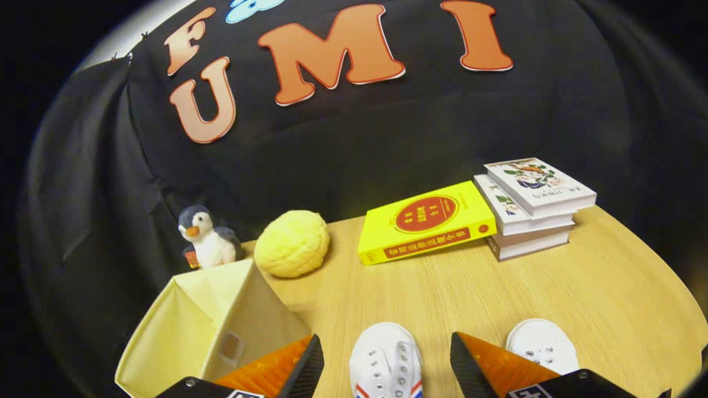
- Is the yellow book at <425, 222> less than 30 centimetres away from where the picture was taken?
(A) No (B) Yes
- A
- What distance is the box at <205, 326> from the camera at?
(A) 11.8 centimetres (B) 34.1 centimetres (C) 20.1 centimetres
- B
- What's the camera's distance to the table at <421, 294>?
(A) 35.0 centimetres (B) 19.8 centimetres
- A
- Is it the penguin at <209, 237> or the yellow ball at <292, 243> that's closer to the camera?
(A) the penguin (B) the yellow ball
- B
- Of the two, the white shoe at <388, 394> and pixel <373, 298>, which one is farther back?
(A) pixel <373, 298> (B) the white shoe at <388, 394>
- A
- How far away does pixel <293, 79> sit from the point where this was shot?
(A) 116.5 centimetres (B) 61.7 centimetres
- B
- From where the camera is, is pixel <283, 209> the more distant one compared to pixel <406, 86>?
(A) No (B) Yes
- B
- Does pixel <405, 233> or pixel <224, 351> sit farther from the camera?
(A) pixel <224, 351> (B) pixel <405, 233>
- B
